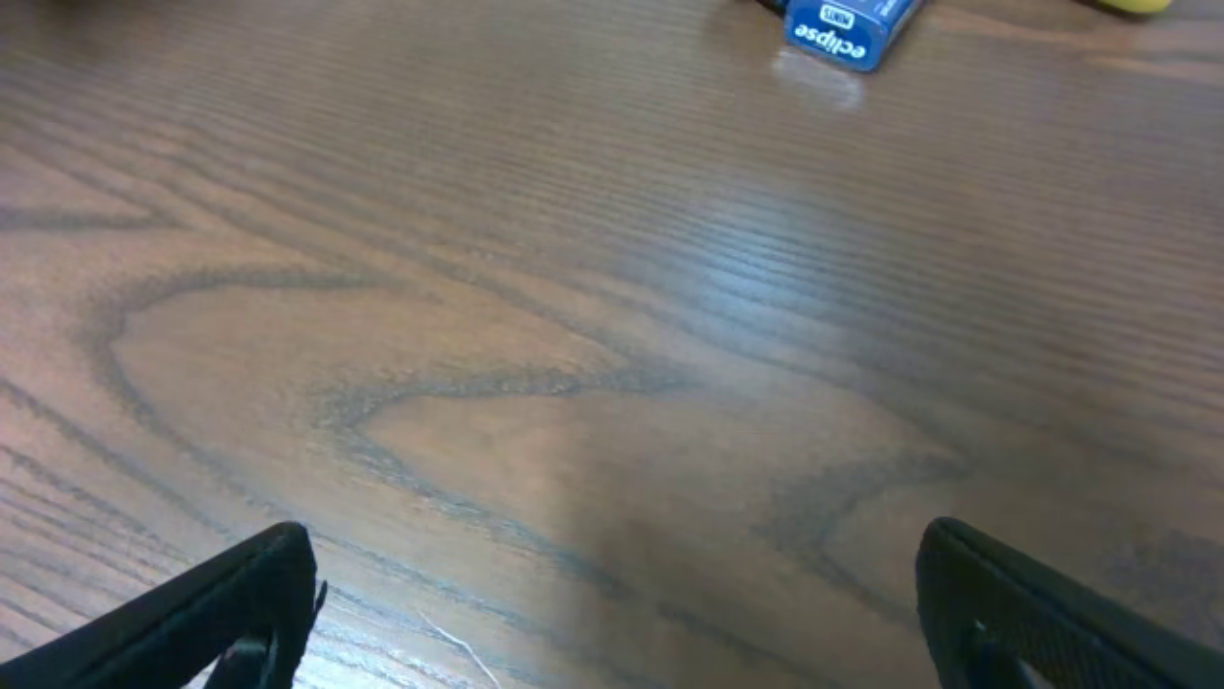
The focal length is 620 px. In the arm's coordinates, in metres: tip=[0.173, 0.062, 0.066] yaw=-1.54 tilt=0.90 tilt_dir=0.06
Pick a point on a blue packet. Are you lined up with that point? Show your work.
Blue packet: pixel (844, 29)
Going straight down, the gripper lands at: (620, 607)
Gap right in the picture: about 0.087 m
Gap up in the picture: about 0.199 m
Picture right, in the arm's axes = (cos(yaw), sin(yaw)) = (cos(-1.54), sin(-1.54)) = (0.031, -1.000)
Picture up, in the arm's axes = (-sin(yaw), cos(yaw)) = (1.000, 0.031)
Move = gap right * picture right + gap up * picture up = 0.087 * (0.031, -1.000) + 0.199 * (1.000, 0.031) = (0.202, -0.081) m
New position = tip + move = (0.173, 0.062) + (0.202, -0.081) = (0.375, -0.019) m
Distance to move = sqrt(0.202^2 + (-0.081)^2) = 0.218 m
Lined up (within 0.02 m)? 0.218 >= 0.02, so no
